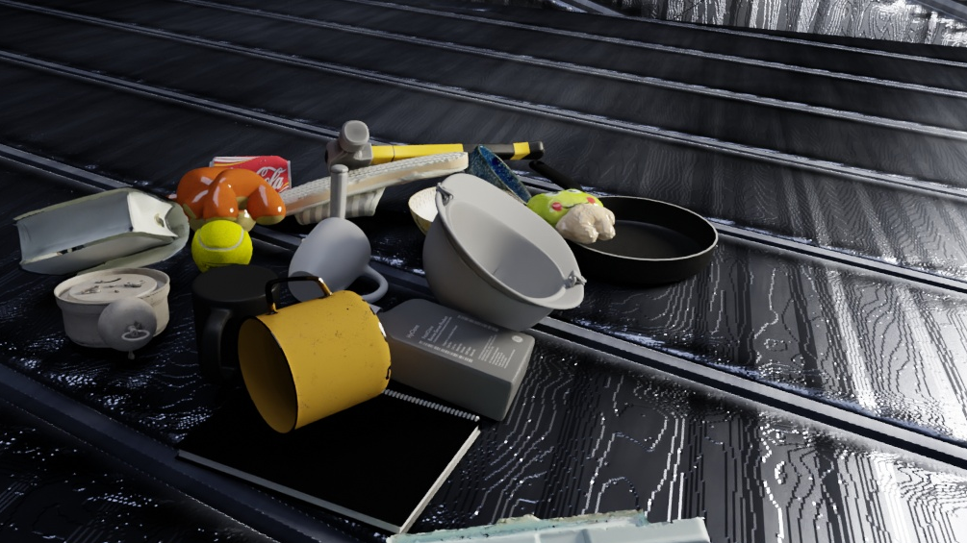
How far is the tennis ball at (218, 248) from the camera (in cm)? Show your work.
Opposite edges: (190, 246), (252, 246)
Real size parallel to the image plane ≈ 6.9 cm
Size in the image = 252 - 190 = 62 px
Focal length ≈ 880 px
Depth = focal length * real size / size in the image = 880 * 6.9 / 62 = 97.9 cm
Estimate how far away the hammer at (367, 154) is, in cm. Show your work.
Opposite edges: (328, 143), (544, 145)
Real size parallel to the image plane ≈ 30.4 cm
Size in the image = sqrt((544 - 328)^2 + (145 - 143)^2) = 216 px
Depth = focal length * real size / size in the image = 880 * 30.4 / 216 = 123.9 cm
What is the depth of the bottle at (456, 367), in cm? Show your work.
Opposite edges: (376, 313), (528, 364)
Real size parallel to the image plane ≈ 14.7 cm
Size in the image = sqrt((528 - 376)^2 + (364 - 313)^2) = 160 px
Depth = focal length * real size / size in the image = 880 * 14.7 / 160 = 80.8 cm
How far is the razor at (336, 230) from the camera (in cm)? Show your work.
Opposite edges: (334, 164), (334, 268)
Real size parallel to the image plane ≈ 12.2 cm
Size in the image = 268 - 164 = 104 px
Depth = focal length * real size / size in the image = 880 * 12.2 / 104 = 103.2 cm
